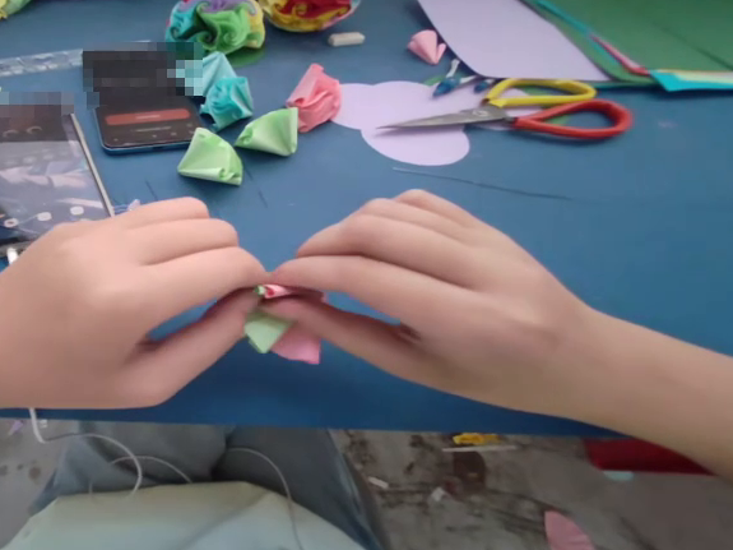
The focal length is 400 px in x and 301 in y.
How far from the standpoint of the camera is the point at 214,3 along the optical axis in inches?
11.59

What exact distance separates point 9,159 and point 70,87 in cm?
12.2

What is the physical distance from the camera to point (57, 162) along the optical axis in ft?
0.65

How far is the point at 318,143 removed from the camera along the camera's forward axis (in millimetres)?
305

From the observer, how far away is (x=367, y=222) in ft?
0.45

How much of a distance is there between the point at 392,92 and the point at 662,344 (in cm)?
29.5

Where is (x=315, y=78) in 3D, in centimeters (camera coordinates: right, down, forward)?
(-3.0, -18.8, 28.9)

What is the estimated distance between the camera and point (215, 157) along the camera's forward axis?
0.23 meters

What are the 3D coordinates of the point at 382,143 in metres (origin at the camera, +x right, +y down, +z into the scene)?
(0.013, -0.131, 0.326)

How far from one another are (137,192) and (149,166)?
0.107ft

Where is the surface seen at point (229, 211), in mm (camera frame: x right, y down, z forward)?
(-79, -51, 241)

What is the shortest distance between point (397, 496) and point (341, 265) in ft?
3.65

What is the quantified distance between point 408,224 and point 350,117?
242mm

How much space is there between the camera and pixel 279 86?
334mm

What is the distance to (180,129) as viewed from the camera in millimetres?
255

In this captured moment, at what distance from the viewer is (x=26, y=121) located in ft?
0.67

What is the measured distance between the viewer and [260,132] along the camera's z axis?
0.26 meters
